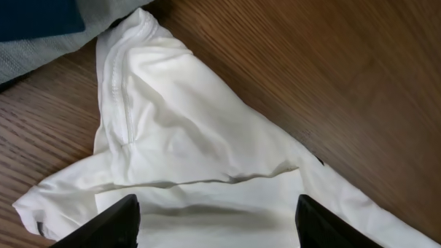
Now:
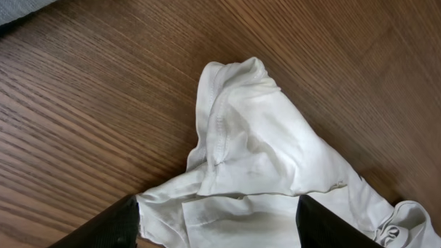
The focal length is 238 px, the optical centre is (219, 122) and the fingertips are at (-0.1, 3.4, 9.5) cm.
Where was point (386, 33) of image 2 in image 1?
[369, 64]
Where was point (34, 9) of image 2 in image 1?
[46, 62]
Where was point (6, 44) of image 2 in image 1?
[18, 90]
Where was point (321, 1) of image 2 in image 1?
[305, 38]
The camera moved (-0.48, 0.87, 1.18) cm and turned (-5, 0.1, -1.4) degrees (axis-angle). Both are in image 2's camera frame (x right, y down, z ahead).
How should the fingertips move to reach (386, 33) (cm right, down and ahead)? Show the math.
Same point in image 1: (369, 64)
Lens distortion: small, but the point shifts too little to triangulate reliably
Depth ≈ 22.7 cm
Right of the camera ≈ 16.2 cm
Down from the camera ≈ -8.7 cm
Offset = (right, down, depth) − fingertips = (16.2, -8.7, 22.7) − (-0.1, 3.4, 9.5) = (16.3, -12.1, 13.2) cm
Between the fingers? no
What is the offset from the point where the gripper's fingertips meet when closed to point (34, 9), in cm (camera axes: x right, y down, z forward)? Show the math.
Same point in image 1: (46, 62)
Lens distortion: small
With the camera's turn undone = (46, 62) rotated by (5, -0.1, 1.4) degrees = (42, 35)
Disparity in y = 35 − 9 = 26 px
Pixels from centre = 35 − 122 = -87 px
Depth = (focal length × move down − pixels from centre × move ahead) ÷ disparity = (238 × 0.87 − (-87) × 1.18) ÷ 26 = (207.06 − (-102.66)) ÷ 26 = 309.72 ÷ 26 = 11.9 cm
Right of the camera ≈ -9.4 cm
Down from the camera ≈ -5.8 cm
Offset = (right, down, depth) − fingertips = (-9.4, -5.8, 11.9) − (-0.1, 3.4, 9.5) = (-9.3, -9.2, 2.4) cm
Between the fingers? no
